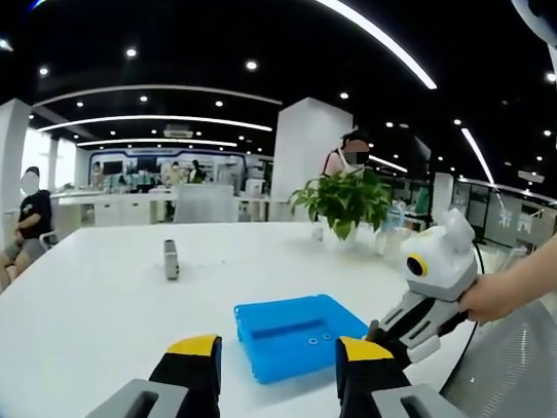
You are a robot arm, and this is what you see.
Find the depth of the potted plant at (x=346, y=200). Give it in centimetres.
69.4 centimeters

What's the camera depth reading for the container at (x=295, y=337), in centimetres?
29.8 centimeters

From the viewpoint of this shot, is the spot at pixel (x=353, y=354) under 4 centimeters away? Write 1 for yes and 0 for no.
0

Find the distance between the spot at pixel (x=209, y=297) and the camera. Give it in centimetres.
40.2 centimeters

